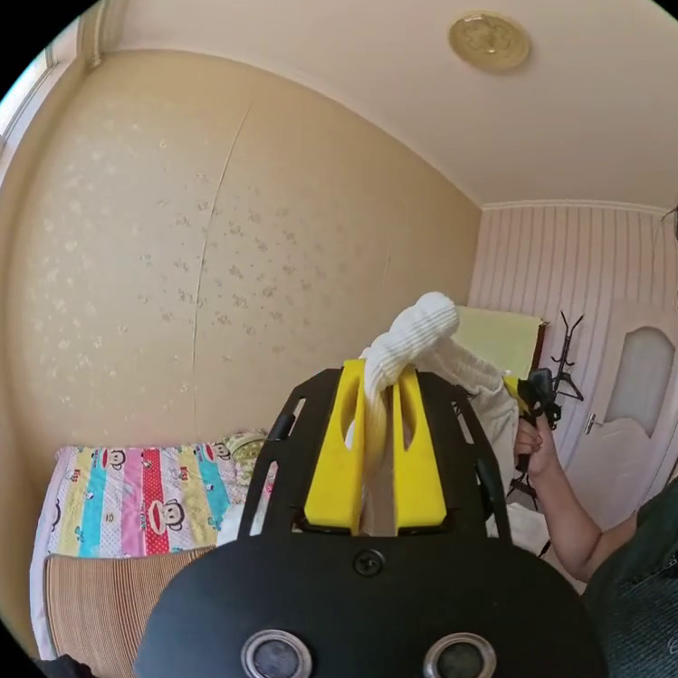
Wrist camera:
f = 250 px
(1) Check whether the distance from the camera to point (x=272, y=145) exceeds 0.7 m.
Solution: yep
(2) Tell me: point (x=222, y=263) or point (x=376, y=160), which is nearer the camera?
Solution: point (x=222, y=263)
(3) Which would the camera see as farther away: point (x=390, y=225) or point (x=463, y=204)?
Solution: point (x=463, y=204)
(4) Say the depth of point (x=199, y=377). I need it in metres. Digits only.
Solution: 1.35
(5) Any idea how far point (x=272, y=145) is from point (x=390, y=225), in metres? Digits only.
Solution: 1.04
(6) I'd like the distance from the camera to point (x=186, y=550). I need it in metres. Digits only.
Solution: 0.64
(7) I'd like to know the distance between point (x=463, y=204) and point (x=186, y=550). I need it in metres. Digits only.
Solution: 3.28
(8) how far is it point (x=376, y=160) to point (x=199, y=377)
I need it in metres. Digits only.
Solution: 1.94
